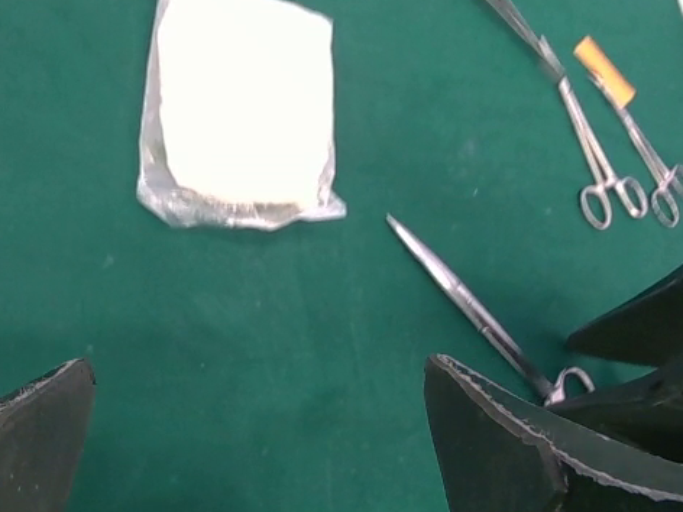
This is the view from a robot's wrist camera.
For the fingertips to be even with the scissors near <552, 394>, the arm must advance seven centimetres.
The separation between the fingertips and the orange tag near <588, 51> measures forty centimetres.
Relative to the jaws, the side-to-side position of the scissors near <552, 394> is fifteen centimetres to the right.
